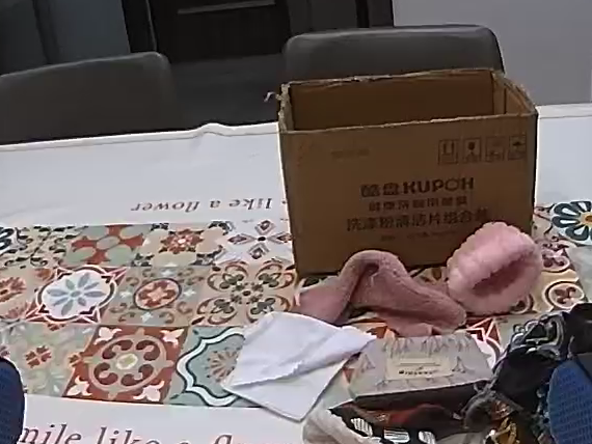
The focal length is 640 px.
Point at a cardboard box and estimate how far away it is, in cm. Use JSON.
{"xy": [387, 162], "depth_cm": 54.9}
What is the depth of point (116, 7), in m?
1.889
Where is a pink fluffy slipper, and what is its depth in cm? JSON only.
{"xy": [491, 270], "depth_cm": 50.8}
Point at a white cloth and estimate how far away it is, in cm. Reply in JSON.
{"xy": [290, 359], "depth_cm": 49.4}
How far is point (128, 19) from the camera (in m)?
1.867
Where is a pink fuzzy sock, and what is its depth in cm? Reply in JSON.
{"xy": [376, 284], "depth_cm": 53.1}
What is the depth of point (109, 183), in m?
0.860
